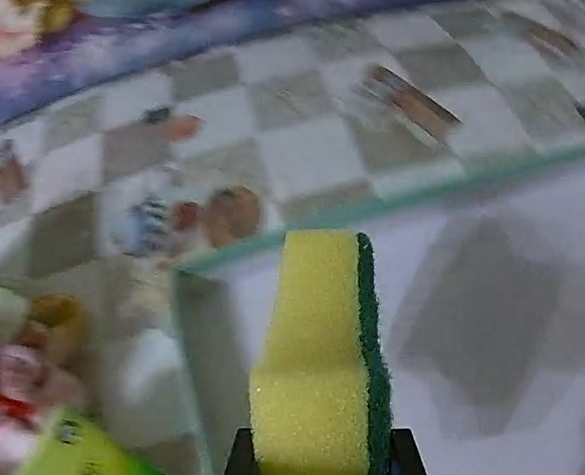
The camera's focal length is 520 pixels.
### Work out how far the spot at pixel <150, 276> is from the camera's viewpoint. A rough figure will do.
The camera is 31 cm from the spot at pixel <150, 276>.

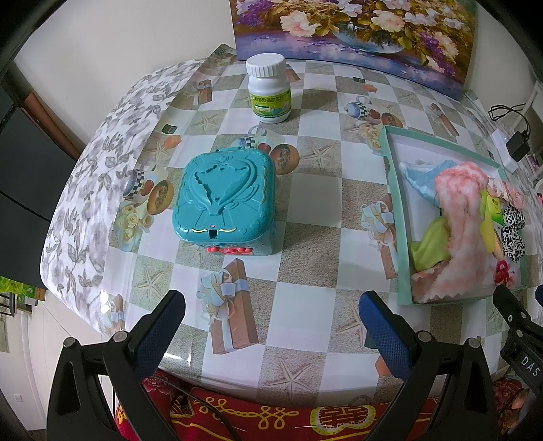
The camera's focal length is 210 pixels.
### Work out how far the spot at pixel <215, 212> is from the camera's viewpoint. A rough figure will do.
The camera is 14 cm from the spot at pixel <215, 212>.

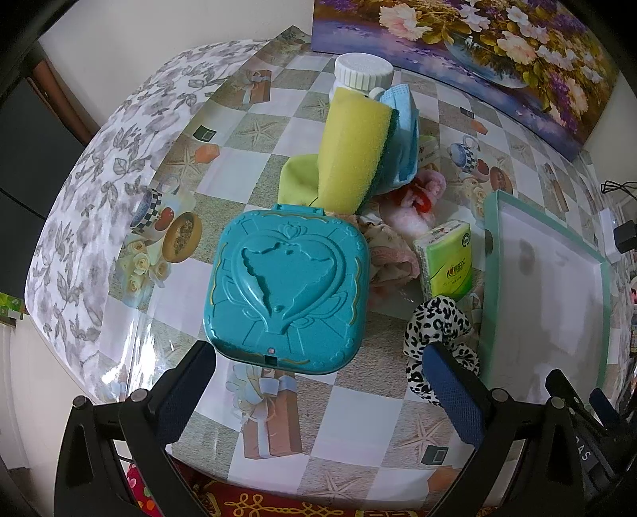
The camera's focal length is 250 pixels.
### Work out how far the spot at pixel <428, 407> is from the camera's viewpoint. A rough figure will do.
The camera is 17 cm from the spot at pixel <428, 407>.

